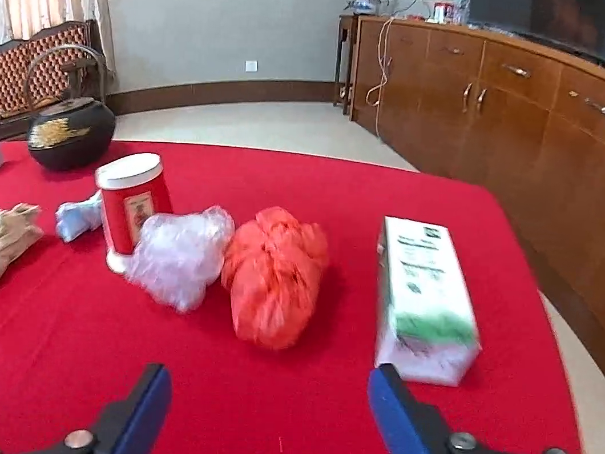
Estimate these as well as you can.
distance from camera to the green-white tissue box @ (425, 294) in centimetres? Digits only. 19.7
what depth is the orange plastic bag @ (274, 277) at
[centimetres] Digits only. 20.6
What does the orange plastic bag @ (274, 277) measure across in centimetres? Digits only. 6.3
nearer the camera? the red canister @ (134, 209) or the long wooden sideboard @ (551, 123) red canister
